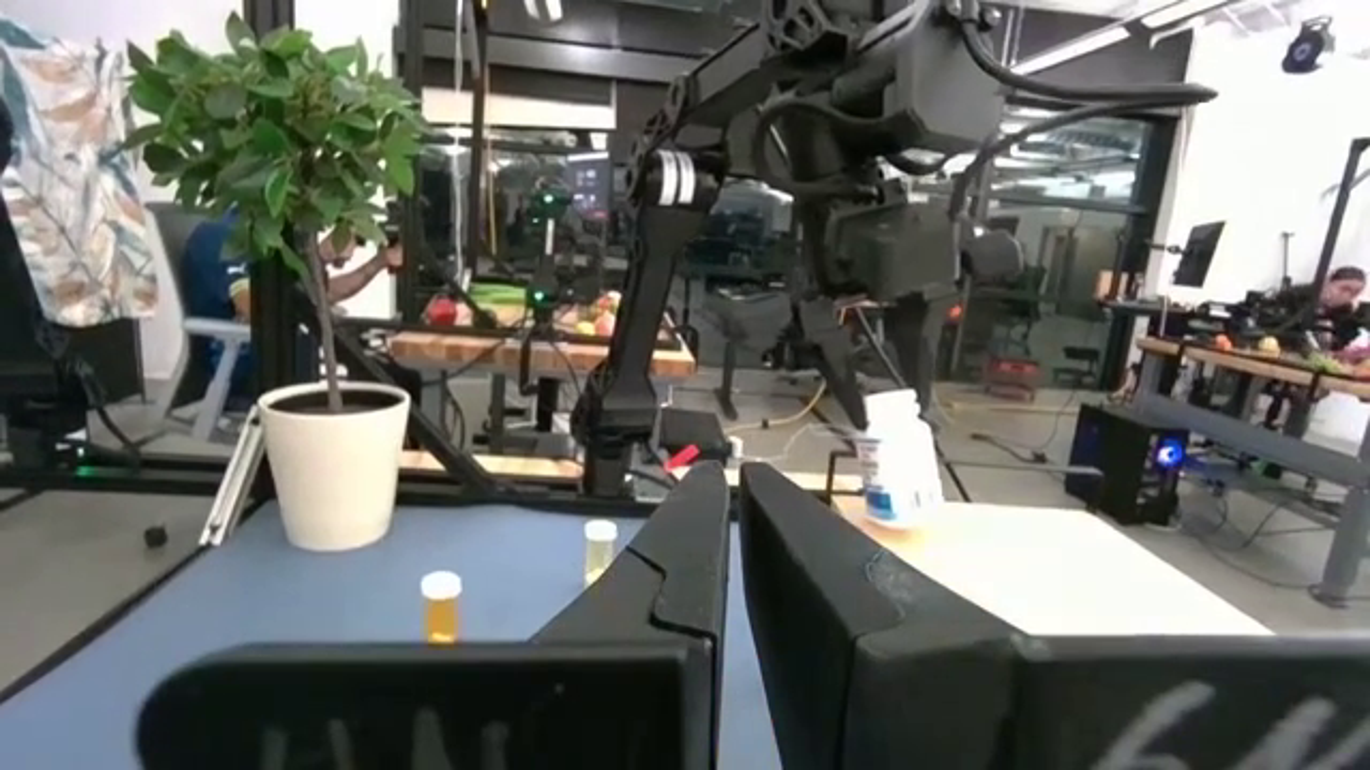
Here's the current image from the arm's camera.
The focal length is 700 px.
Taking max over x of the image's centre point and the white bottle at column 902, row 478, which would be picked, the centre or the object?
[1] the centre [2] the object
2
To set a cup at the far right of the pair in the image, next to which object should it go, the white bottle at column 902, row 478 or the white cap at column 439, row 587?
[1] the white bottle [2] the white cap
1
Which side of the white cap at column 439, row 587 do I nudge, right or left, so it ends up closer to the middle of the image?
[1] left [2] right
1
